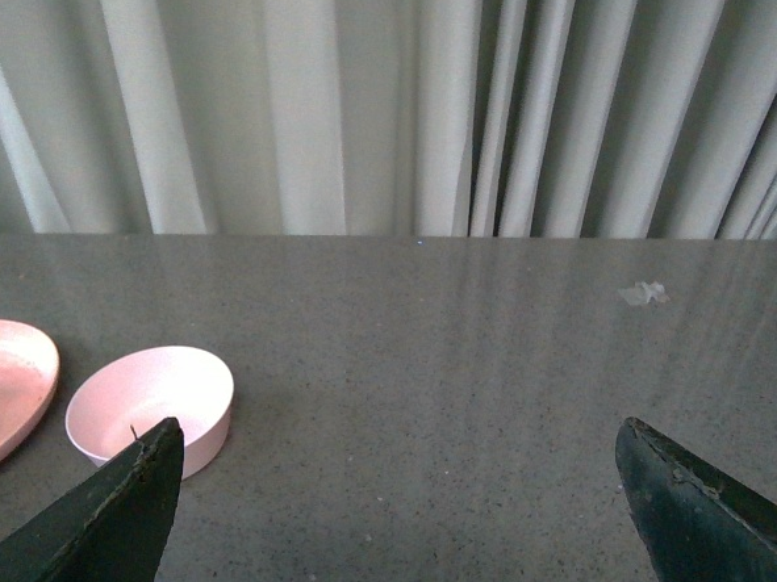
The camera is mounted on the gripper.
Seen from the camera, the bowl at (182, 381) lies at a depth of 43.8 cm.
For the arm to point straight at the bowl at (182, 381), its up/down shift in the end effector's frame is 19.8 cm down.
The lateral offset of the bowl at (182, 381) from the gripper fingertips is 15.5 cm to the left.
